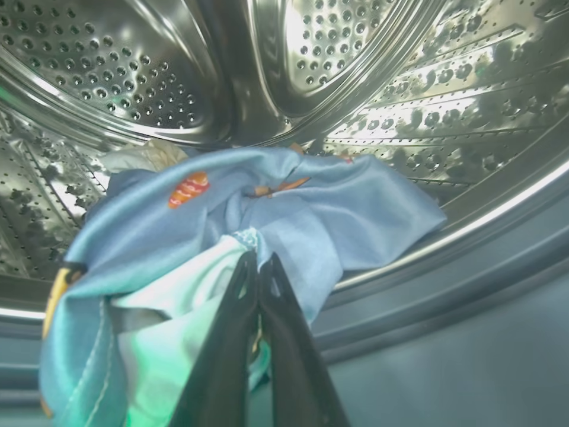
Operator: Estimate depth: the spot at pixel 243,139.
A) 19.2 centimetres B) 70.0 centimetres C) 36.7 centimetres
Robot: C
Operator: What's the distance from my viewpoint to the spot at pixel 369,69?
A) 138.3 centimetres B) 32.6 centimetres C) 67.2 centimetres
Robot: B
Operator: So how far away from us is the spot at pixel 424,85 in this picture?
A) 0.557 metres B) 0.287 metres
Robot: B
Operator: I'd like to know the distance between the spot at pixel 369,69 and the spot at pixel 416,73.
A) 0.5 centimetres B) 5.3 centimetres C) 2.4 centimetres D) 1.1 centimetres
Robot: B
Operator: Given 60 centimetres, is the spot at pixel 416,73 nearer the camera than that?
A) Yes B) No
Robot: A
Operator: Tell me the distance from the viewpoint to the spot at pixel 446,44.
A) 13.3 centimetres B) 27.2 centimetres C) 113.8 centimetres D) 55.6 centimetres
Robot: B
